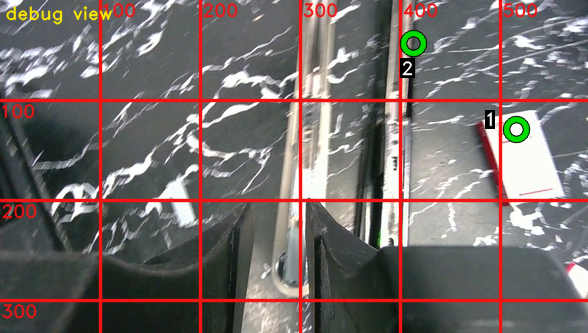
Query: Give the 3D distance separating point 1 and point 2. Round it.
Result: Around 11 cm.
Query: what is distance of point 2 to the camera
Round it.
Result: The depth is 26 cm.
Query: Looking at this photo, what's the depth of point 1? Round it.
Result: Estimated at 23 cm.
